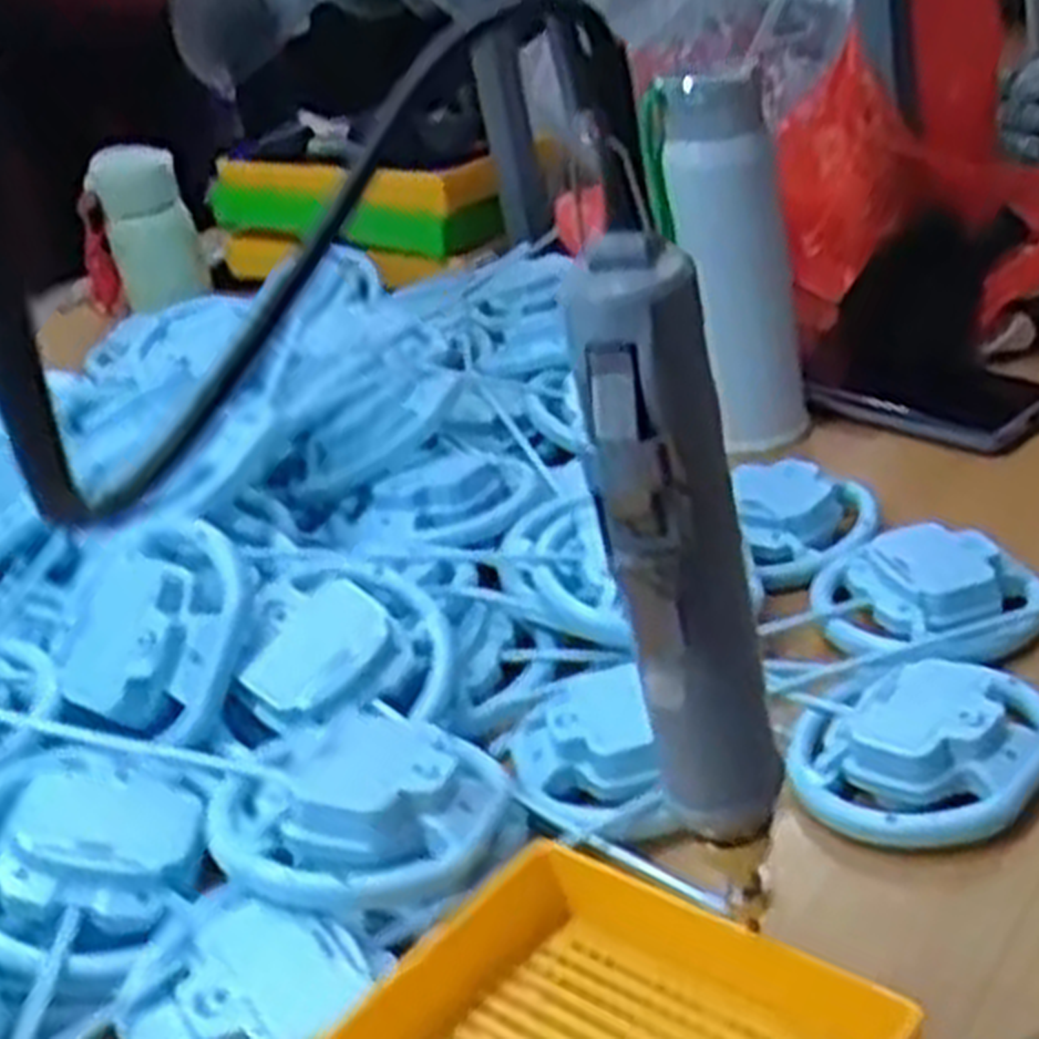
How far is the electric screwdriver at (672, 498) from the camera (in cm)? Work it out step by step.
Edges: (619, 230), (726, 843)
True span across the line of sight ≈ 15.0 cm
Apparent span = √((726 - 619)² + (843 - 230)²) = 622 px
Focal length ≈ 1440 px
Distance from the camera = focal length · true span / apparent span = 1440 · 15.0 / 622 = 34.7 cm
